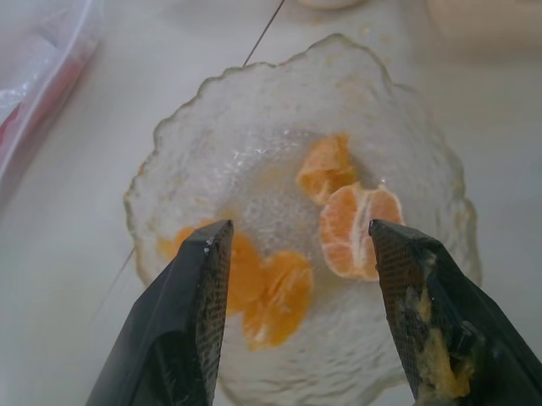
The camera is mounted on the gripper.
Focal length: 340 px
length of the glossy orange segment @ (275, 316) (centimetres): 6
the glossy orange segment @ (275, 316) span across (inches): 1
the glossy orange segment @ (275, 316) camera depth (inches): 7
